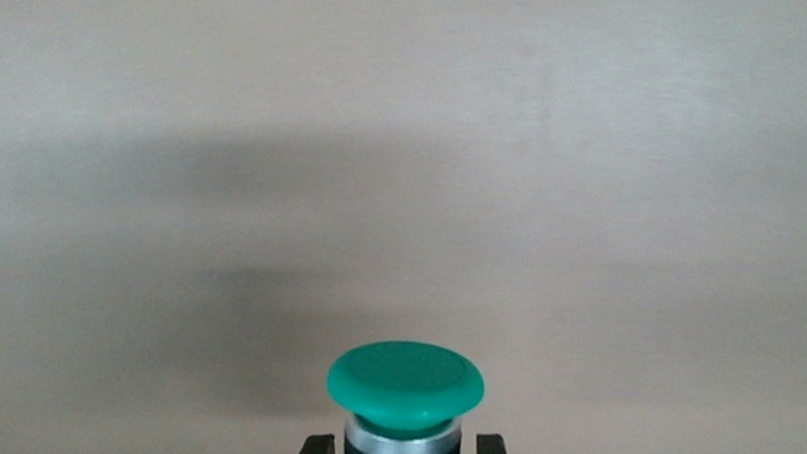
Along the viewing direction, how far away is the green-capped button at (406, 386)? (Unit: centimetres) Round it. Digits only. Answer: 13
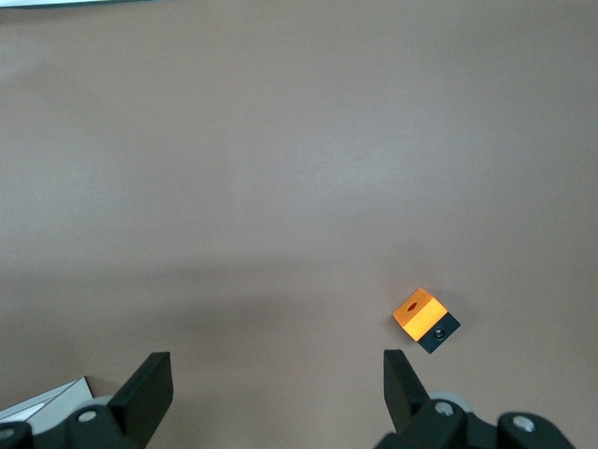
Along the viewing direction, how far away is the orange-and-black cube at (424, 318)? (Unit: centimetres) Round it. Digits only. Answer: 58
